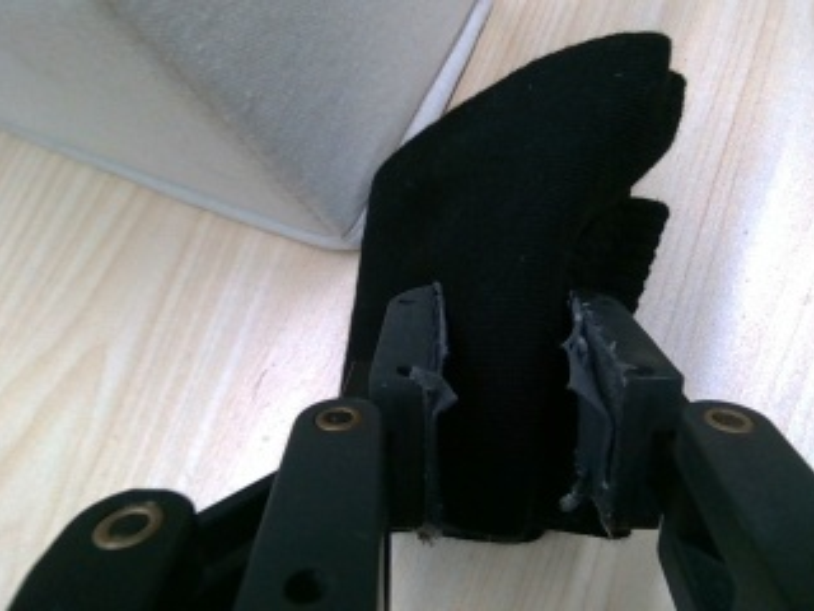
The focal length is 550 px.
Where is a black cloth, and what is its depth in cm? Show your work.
Location: (507, 220)
Endpoints: (468, 536), (539, 61)
Apparent span = √((539 − 468)² + (536 − 61)²) = 480 px
True span ≈ 9.1 cm
Depth = focal length × true span ÷ apparent span = 550 × 9.1 ÷ 480 = 10.4 cm
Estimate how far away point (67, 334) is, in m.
0.180
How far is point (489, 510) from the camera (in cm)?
9.5
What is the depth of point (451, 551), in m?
0.135
